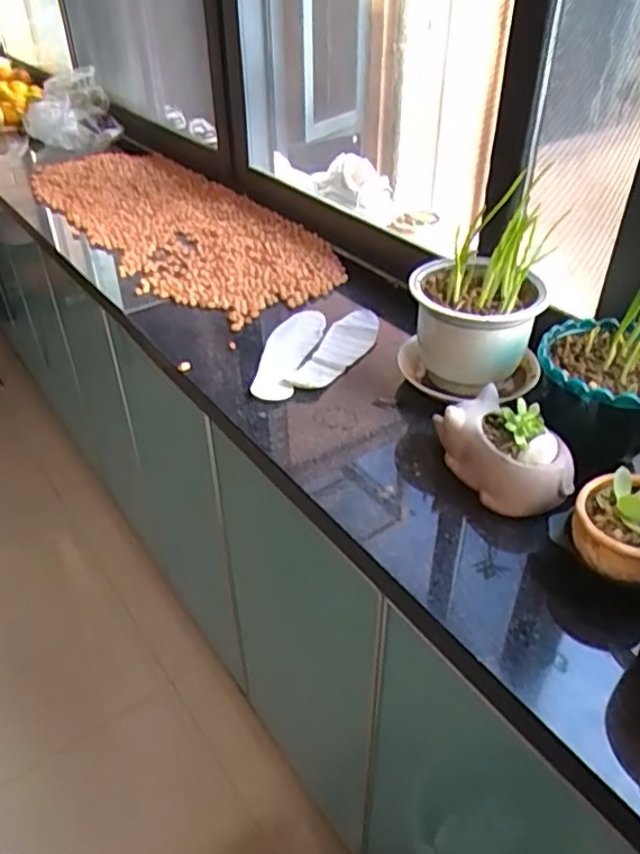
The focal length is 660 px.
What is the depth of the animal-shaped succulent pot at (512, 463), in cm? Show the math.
Endpoints: (462, 400), (545, 512)
Real span ≈ 13.9 cm
Span in pixels = √((545 − 462)² + (512 − 400)²) = 139 px
Distance from the camera = focal length × real span ÷ span in pixels = 660 × 13.9 ÷ 139 = 66.0 cm
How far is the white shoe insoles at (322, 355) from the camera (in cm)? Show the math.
Endpoints: (258, 399), (365, 309)
Real span ≈ 18.8 cm
Span in pixels = √((365 − 258)² + (399 − 309)²) = 140 px
Distance from the camera = focal length × real span ÷ span in pixels = 660 × 18.8 ÷ 140 = 88.6 cm
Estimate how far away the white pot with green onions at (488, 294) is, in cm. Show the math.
Endpoints: (418, 351), (569, 212)
Real span ≈ 23.8 cm
Span in pixels = √((569 − 418)² + (351 − 212)²) = 205 px
Distance from the camera = focal length × real span ÷ span in pixels = 660 × 23.8 ÷ 205 = 76.6 cm
